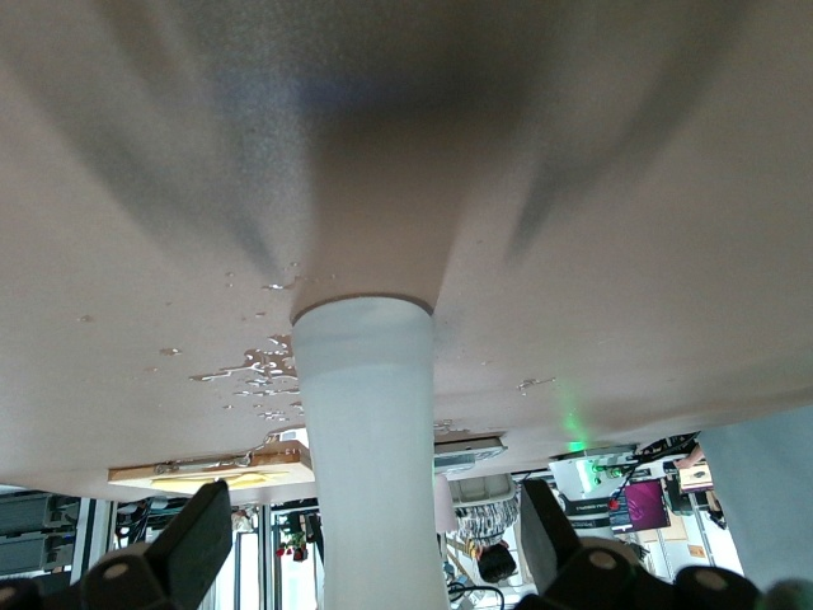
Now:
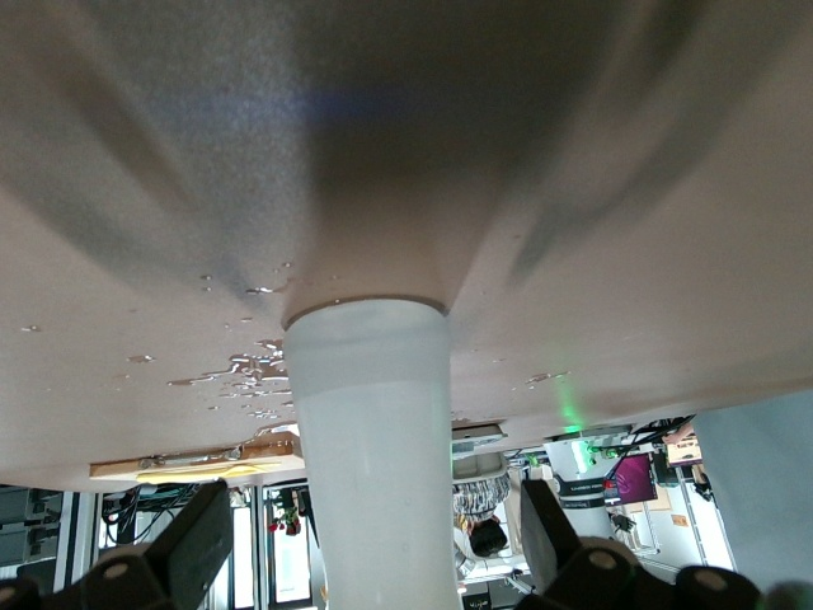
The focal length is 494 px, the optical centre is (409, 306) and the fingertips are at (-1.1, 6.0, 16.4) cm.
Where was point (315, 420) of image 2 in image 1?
[318, 416]
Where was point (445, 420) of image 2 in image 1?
[430, 416]
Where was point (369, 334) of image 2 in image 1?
[364, 330]
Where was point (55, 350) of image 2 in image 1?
[100, 340]
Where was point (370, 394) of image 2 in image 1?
[364, 389]
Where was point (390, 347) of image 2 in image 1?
[381, 338]
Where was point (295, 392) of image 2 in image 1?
[302, 390]
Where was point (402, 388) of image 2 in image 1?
[392, 383]
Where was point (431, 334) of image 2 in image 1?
[418, 332]
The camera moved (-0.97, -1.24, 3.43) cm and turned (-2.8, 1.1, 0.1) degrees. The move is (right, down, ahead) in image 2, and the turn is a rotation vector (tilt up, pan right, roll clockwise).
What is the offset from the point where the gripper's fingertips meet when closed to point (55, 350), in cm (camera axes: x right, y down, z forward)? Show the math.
Match in image 1: (100, 340)
Lens distortion: small
Corrected for the turn = (100, 340) rotated by (2.8, -1.1, -0.1) degrees = (87, 317)
Disparity in y = 317 − 350 = -33 px
Pixels from centre = 317 − 306 = 11 px
Depth = (focal length × move down − pixels from centre × move ahead) ÷ disparity = (494 × (-1.24) − 11 × 3.43) ÷ (-33) = (-612.56 − 37.73) ÷ (-33) = -650.29 ÷ (-33) = 19.7 cm
Right of the camera ≈ -14.3 cm
Down from the camera ≈ 1.7 cm
From the fingertips = (right, down, depth) − fingertips = (-14.3, 1.7, 19.7) − (-1.1, 6.0, 16.4) = (-13.2, -4.3, 3.3) cm
Between the fingers? no
